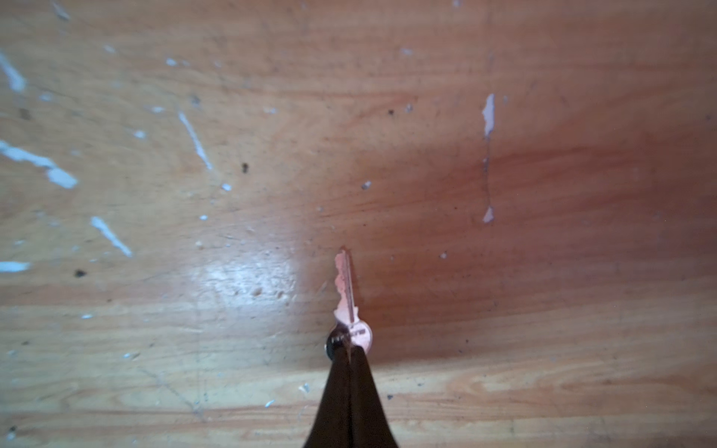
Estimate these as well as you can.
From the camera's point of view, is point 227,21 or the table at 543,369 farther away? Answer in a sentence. The table at 543,369 is more distant.
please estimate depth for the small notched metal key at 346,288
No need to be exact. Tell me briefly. 10 cm from the camera.
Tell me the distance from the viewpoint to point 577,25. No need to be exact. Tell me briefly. Depth: 8 cm.
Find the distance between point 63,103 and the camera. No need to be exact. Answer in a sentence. It's 9 cm away.
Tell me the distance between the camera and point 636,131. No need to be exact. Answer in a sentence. The camera is 9 cm from point 636,131.
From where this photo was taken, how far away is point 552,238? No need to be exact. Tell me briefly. Somewhere near 10 cm.
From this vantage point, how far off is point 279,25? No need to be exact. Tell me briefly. Close to 8 cm.
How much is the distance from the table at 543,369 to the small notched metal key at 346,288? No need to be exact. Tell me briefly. About 9 cm, straight-line.
